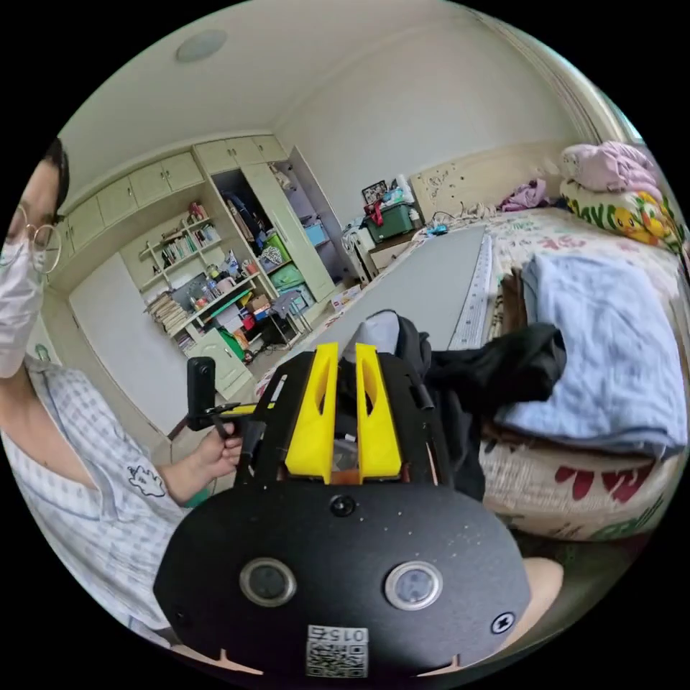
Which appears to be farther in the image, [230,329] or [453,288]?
[230,329]

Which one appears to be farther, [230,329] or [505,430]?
[230,329]

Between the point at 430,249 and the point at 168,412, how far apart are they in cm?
364.4

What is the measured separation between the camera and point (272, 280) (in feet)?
8.885

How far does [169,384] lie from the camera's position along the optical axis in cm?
223.8

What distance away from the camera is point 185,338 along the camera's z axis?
80.69 inches

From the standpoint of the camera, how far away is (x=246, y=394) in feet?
7.160

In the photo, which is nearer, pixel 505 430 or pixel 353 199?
pixel 505 430

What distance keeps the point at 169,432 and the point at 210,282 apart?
2254mm

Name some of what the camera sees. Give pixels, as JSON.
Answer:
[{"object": "folded blue cloth", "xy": [611, 345]}, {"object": "shirt", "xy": [503, 366]}]

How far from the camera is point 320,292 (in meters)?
3.112

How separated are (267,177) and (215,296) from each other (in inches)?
78.62

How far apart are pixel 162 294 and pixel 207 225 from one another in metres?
1.371

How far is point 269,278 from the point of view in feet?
8.831

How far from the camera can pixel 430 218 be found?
2082 millimetres

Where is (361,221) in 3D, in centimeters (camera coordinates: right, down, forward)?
(25.9, -169.3, 237.9)

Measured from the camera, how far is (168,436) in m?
2.210

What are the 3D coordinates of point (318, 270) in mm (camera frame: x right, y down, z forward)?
(-382, -1257, 3066)
